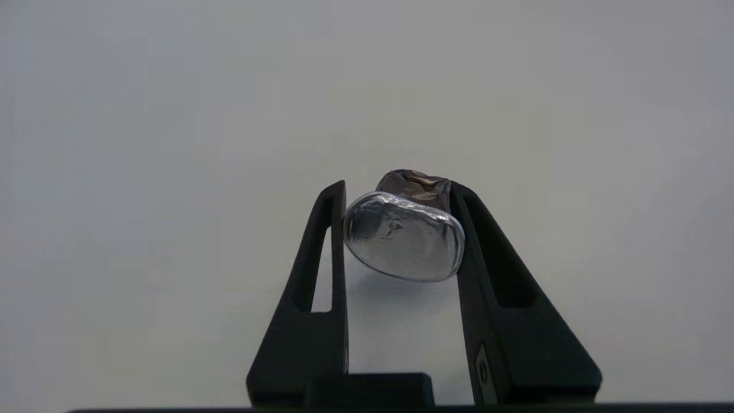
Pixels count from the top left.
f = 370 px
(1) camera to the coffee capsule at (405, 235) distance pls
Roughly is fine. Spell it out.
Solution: Ten centimetres
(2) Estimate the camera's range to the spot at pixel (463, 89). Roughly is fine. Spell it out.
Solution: Nineteen centimetres
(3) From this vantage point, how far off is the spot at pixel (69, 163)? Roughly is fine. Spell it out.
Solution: Nineteen centimetres
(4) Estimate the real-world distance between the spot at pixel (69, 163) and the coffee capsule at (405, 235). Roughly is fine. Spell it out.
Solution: Nineteen centimetres
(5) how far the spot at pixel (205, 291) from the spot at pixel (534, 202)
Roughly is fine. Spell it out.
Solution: Fourteen centimetres
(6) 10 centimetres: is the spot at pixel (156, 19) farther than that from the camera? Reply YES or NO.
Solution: YES
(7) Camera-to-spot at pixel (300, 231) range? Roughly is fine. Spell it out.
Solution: Sixteen centimetres
